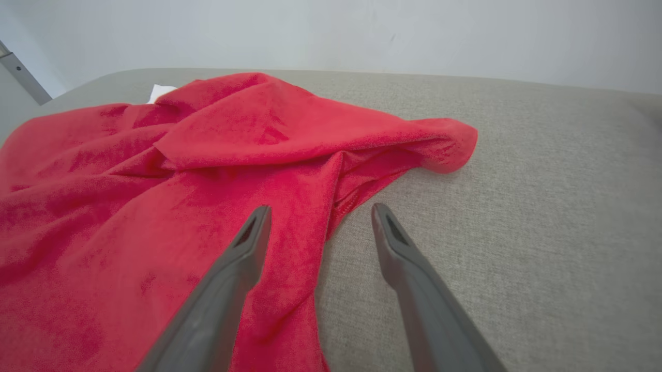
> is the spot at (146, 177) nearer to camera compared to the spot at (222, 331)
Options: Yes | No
No
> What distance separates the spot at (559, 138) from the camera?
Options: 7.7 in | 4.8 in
7.7 in
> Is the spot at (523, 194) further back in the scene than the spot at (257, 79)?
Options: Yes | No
No
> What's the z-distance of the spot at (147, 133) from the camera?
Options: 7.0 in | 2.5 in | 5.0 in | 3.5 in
7.0 in
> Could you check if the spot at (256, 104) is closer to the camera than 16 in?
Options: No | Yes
Yes
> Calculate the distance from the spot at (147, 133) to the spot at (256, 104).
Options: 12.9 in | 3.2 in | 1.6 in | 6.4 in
3.2 in
